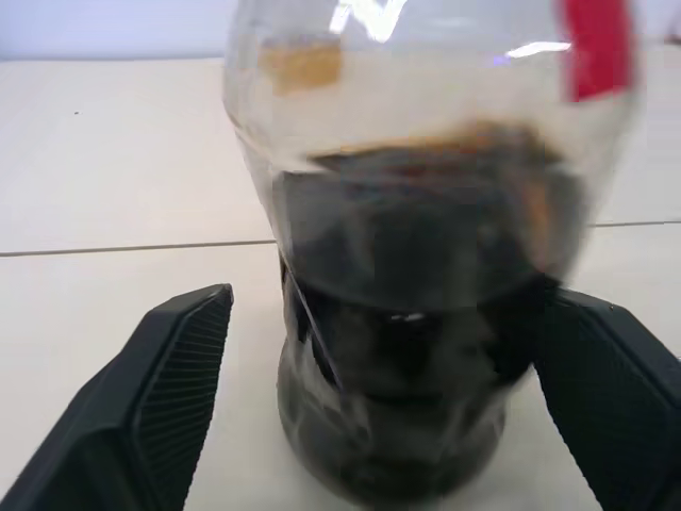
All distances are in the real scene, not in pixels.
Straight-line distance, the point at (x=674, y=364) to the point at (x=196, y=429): 80 millimetres.
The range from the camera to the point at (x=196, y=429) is 75 millimetres.
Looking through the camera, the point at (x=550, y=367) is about 84 millimetres away.
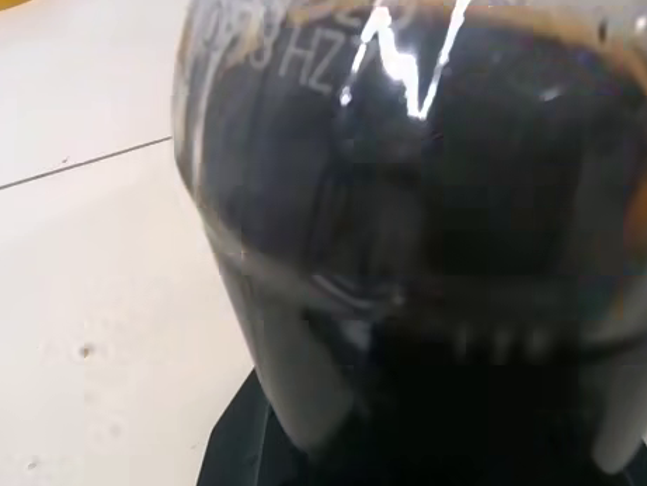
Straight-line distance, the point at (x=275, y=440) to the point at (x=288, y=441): 3 millimetres.
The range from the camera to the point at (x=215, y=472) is 68 millimetres.
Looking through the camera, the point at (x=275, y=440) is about 64 millimetres away.
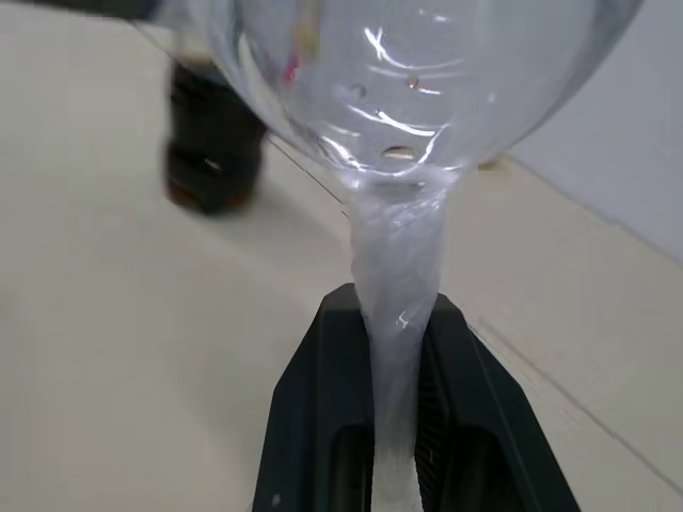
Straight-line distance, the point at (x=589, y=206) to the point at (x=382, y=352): 552 millimetres.
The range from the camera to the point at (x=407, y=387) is 70 millimetres.
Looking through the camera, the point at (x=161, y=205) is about 275 millimetres away.
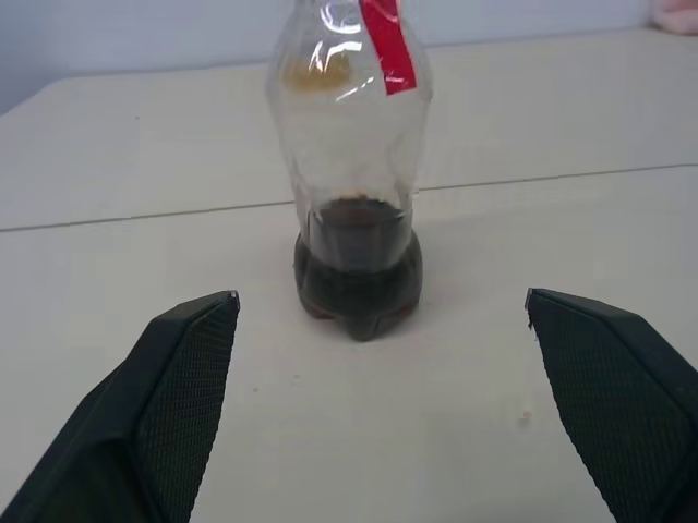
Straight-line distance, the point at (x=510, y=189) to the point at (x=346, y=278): 157 millimetres.
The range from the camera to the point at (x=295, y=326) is 204 millimetres.
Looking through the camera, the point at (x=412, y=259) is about 201 millimetres away.
